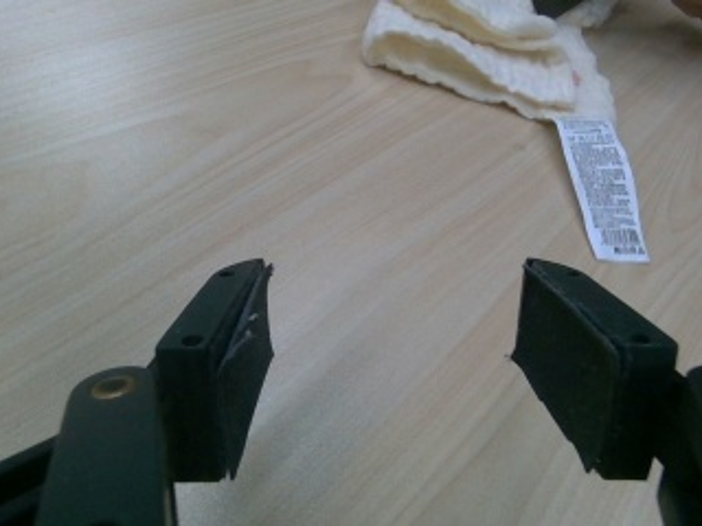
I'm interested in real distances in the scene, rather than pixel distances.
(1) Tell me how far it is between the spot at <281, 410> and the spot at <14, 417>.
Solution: ~2.8 inches
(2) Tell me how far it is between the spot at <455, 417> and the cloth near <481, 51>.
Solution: ~7.9 inches
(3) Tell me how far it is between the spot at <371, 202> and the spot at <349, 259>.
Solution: ~1.2 inches
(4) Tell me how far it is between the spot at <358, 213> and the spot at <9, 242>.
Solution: ~4.8 inches
